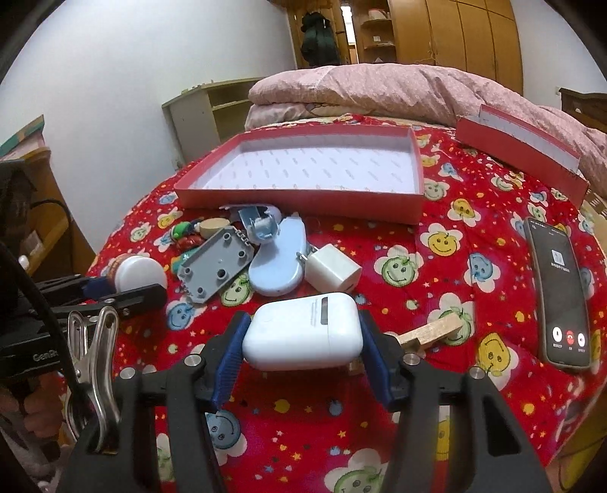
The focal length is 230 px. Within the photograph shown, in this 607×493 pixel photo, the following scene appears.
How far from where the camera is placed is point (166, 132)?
3.984ft

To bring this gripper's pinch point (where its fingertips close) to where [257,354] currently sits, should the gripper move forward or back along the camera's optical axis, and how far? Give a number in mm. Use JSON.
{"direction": "back", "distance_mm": 37}

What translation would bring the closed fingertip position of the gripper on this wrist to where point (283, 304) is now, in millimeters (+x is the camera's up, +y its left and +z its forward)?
(12, 11, -15)

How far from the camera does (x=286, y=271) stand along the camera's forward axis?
164 mm

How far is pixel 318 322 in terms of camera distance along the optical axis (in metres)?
0.098

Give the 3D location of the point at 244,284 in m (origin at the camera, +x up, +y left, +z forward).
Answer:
(-0.023, 0.045, 0.175)

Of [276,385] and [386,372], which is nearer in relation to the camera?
[386,372]

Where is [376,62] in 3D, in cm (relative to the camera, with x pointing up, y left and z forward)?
(254.0, -95.5, 218.4)

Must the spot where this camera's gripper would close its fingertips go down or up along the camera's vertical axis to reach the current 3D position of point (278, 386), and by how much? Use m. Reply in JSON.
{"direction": "down", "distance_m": 0.040}

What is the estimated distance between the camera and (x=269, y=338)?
95 millimetres

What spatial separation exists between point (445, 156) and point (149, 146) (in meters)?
1.563

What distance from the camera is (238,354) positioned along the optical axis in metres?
0.090

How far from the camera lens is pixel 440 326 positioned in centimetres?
11.8

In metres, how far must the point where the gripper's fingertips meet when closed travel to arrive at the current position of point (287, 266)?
0.049

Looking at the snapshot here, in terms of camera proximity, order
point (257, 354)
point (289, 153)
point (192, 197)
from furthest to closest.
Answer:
point (289, 153)
point (192, 197)
point (257, 354)

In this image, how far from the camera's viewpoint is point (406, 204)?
0.172 metres

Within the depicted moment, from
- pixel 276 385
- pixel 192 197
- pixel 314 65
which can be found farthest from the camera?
pixel 314 65

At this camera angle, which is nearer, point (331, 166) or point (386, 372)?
point (386, 372)

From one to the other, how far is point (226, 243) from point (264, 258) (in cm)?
4.5

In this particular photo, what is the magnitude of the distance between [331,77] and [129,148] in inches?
46.73

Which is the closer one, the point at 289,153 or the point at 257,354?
the point at 257,354

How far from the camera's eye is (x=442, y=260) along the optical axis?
15.9 centimetres

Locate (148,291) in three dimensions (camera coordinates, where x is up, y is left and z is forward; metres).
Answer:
(-0.025, 0.106, 0.134)

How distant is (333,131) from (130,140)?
137.4cm

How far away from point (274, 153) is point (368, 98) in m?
0.498

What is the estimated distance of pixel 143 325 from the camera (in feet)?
0.542

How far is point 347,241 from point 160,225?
0.784 ft
